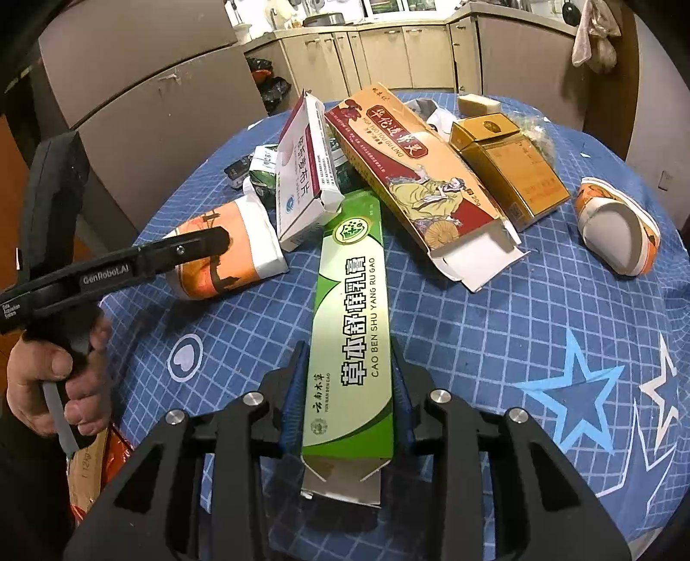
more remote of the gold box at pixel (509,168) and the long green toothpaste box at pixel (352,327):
the gold box
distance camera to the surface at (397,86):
1.957 m
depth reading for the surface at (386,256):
0.157 m
